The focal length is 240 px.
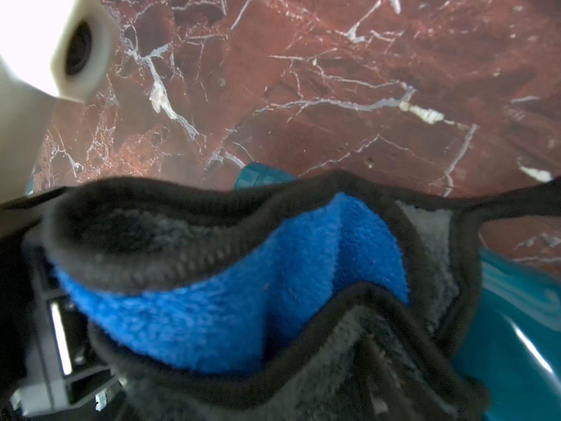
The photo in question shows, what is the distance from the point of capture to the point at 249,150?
16.6 cm

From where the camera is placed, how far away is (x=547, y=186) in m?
0.10

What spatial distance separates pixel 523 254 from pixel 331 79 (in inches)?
4.82

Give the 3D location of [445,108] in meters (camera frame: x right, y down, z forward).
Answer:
(0.079, -0.046, 0.118)

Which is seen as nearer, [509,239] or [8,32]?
[8,32]

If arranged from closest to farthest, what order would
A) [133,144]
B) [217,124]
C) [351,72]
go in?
1. [351,72]
2. [217,124]
3. [133,144]

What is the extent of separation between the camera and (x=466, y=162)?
0.12 metres

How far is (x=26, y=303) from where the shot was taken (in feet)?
0.22

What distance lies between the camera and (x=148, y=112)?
0.21 metres

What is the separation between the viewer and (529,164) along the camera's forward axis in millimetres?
108

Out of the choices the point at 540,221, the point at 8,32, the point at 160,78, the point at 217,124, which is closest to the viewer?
the point at 8,32

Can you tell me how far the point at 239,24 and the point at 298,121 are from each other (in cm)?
7.9

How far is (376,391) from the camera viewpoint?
0.08m

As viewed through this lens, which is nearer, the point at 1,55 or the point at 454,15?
the point at 1,55

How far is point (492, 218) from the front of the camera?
0.11m

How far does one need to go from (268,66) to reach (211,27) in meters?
0.06

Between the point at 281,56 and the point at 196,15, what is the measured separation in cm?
8.4

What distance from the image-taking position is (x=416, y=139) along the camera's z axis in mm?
124

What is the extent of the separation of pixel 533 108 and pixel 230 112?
160mm

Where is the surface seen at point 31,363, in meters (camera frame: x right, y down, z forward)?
(-0.080, 0.046, 0.072)

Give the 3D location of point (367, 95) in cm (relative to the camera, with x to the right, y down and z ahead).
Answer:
(4.7, -5.9, 13.1)

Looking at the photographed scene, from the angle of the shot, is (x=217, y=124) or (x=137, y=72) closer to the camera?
(x=217, y=124)

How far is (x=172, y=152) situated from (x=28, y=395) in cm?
16.3
